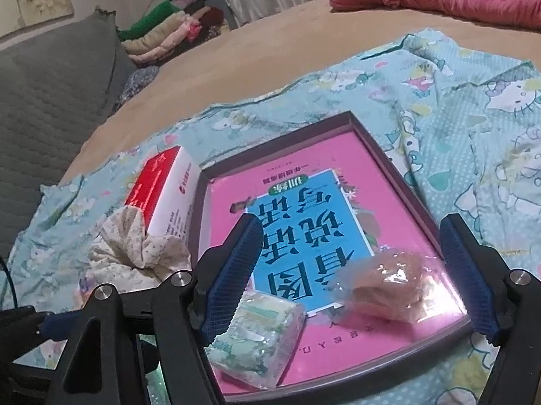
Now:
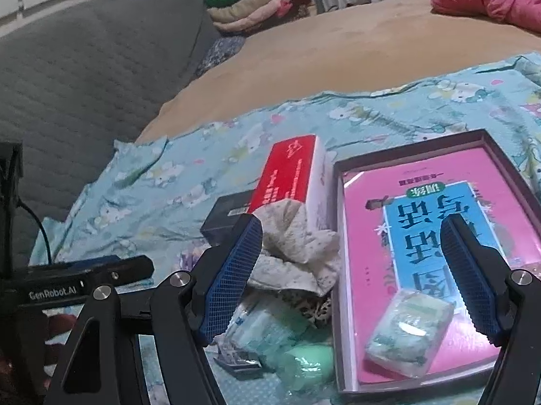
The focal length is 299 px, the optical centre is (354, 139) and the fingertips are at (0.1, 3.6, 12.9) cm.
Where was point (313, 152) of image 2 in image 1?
[174, 161]
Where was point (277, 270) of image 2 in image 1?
[121, 276]
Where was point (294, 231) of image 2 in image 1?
[131, 236]
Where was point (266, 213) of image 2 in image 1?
[110, 221]
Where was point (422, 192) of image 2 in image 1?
[284, 187]
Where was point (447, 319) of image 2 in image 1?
[293, 321]
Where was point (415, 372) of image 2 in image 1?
[262, 382]
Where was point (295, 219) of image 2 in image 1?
[132, 225]
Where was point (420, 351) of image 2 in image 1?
[258, 358]
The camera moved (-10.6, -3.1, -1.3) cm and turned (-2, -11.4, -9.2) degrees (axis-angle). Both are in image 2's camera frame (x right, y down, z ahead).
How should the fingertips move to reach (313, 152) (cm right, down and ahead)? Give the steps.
In image 1: (174, 161)
Lens distortion: too large to triangulate
Estimated depth ≈ 37.3 cm
Right of the camera = (x − centre x) × depth / focal length = (313 − 354) × 37.3 / 299 = -5.1 cm
Down from the camera = (y − centre y) × depth / focal length = (152 − 139) × 37.3 / 299 = 1.6 cm
From the fingertips = (right, down, depth) − fingertips = (-5.1, 1.6, 37.3) − (0.1, 3.6, 12.9) = (-5.2, -2.0, 24.4) cm
Between the fingers? no
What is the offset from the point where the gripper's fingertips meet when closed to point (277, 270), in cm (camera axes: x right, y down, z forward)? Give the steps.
In image 1: (121, 276)
Lens distortion: too large to triangulate
Estimated depth ≈ 22.3 cm
Right of the camera ≈ -6.3 cm
Down from the camera ≈ 10.8 cm
From the fingertips = (right, down, depth) − fingertips = (-6.3, 10.8, 22.3) − (0.1, 3.6, 12.9) = (-6.4, 7.2, 9.4) cm
Between the fingers? no
